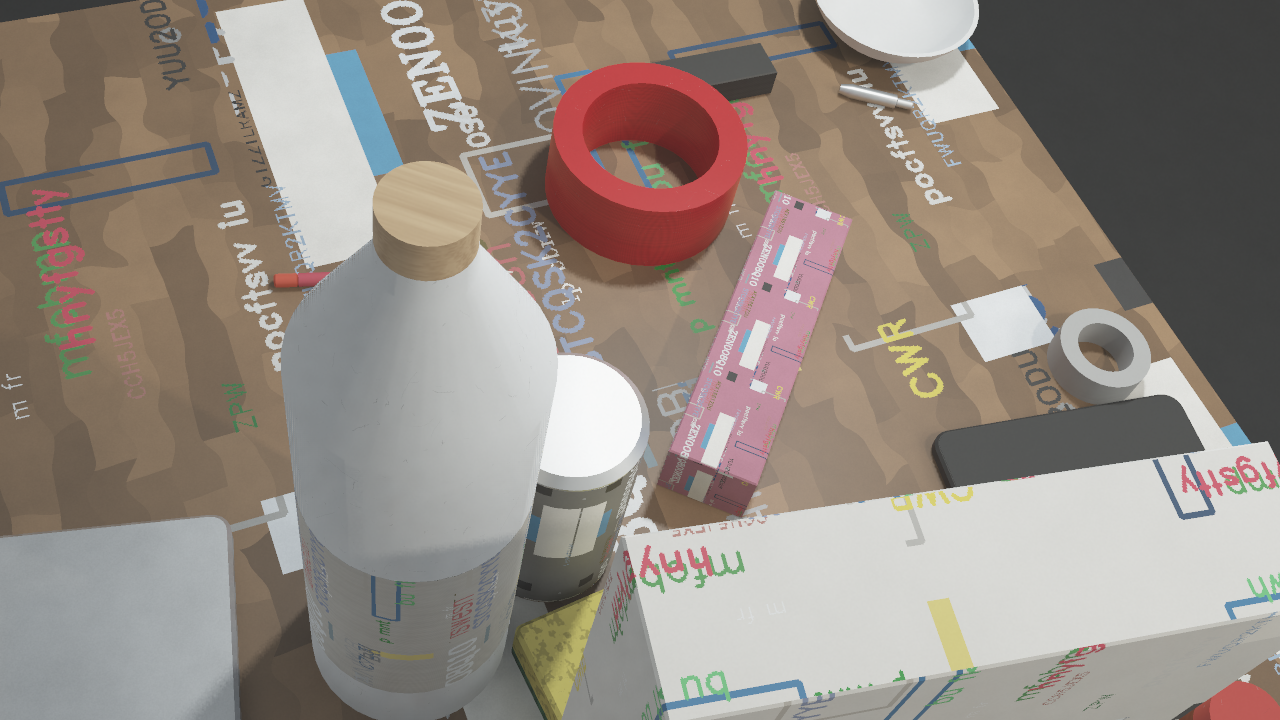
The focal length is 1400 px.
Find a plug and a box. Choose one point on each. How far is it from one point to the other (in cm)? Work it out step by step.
Plug: pixel (874, 96), depth ≈ 86.3 cm
Box: pixel (755, 356), depth ≈ 70.9 cm
Difference in the image plane ≈ 18.3 cm
Depth difference = 86.3 - 70.9 = 15.4 cm
Total distance = sqrt(difference in the image plane^2 + depth difference^2) = sqrt(18.3^2 + 15.4^2) = 23.9 cm
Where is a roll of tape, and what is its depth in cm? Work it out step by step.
Location: (657, 120)
Opposite edges: (622, 262), (666, 66)
Size in pixels = sqrt((666 - 622)^2 + (262 - 66)^2) = 201 px
Real size ≈ 11.7 cm
Depth = focal length * real size / size in pixels = 1400 * 11.7 / 201 = 81.5 cm
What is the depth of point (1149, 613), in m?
0.367
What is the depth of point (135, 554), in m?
0.628
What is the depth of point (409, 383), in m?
0.408
